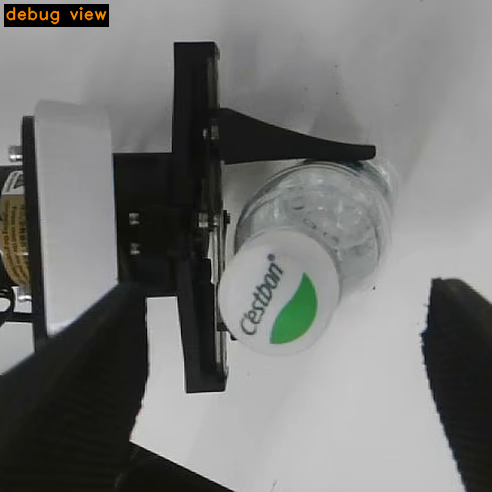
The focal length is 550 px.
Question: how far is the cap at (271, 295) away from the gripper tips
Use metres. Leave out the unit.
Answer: 0.023

